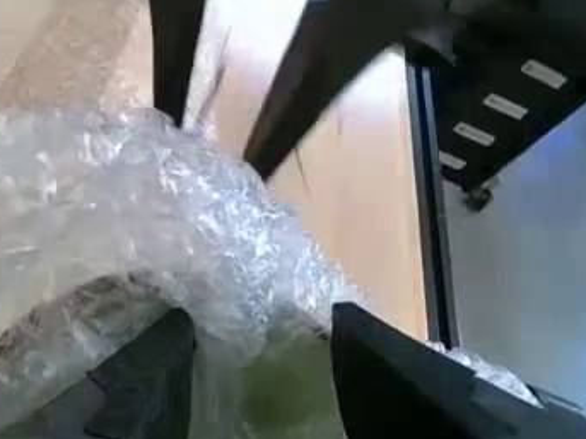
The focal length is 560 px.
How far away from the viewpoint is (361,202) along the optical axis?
260 mm

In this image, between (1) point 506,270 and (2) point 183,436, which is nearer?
(2) point 183,436

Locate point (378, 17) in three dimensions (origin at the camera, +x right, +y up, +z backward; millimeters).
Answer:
(23, 55, -161)

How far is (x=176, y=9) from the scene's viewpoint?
0.158 metres

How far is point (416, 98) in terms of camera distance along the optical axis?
0.321 meters

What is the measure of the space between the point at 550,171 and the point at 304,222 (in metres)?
1.738

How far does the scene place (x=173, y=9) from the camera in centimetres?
15.8

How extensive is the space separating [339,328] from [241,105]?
175 millimetres

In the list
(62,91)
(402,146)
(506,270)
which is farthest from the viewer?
(506,270)

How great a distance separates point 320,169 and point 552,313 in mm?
1378

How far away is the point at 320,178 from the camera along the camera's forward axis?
0.840 ft

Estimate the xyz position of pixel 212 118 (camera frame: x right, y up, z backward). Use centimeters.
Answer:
(-3.6, 4.5, -24.5)

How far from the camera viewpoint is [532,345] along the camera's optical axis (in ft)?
4.503

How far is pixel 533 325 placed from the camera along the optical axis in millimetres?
1413

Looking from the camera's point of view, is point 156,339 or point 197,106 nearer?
point 156,339

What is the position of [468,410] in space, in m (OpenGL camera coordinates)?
(0.020, -0.023, -0.069)

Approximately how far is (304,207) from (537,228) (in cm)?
152.0

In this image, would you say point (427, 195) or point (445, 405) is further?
point (427, 195)

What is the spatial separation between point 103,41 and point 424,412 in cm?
21.9

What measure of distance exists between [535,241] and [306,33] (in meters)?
1.553

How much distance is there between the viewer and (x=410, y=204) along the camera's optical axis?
0.900 feet

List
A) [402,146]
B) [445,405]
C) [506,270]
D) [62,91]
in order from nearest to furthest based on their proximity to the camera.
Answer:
[445,405], [62,91], [402,146], [506,270]

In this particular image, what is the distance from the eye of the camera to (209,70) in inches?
10.19
